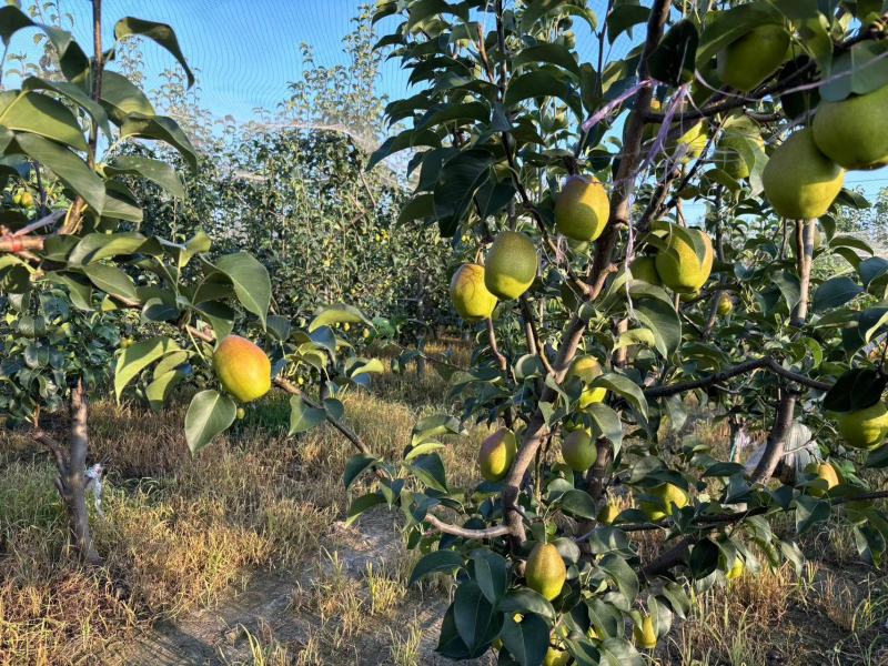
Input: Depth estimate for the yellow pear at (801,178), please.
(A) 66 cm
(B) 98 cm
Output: A
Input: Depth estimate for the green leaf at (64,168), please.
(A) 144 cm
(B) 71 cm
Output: B
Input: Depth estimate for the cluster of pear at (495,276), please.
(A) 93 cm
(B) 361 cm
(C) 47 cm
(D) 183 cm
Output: A
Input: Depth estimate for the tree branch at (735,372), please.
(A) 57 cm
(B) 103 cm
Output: B
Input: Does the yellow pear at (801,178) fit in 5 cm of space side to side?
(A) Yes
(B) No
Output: B
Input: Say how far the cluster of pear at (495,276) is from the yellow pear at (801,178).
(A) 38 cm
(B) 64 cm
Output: A
